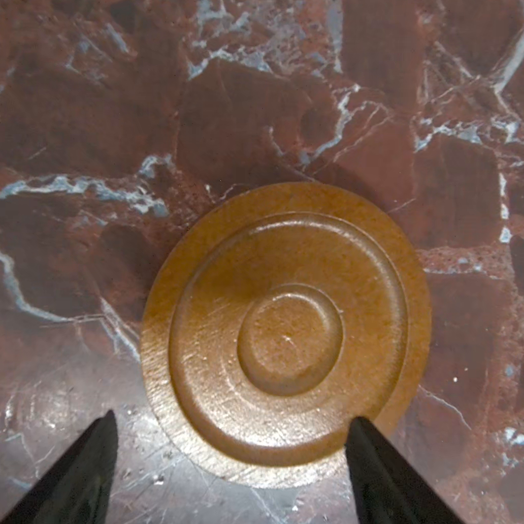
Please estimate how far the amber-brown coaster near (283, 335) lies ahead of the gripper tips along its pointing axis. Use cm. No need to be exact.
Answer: 4 centimetres
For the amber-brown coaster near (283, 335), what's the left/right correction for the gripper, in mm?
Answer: right by 21 millimetres
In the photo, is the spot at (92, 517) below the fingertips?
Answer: yes
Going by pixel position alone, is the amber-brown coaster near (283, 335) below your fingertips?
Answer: no
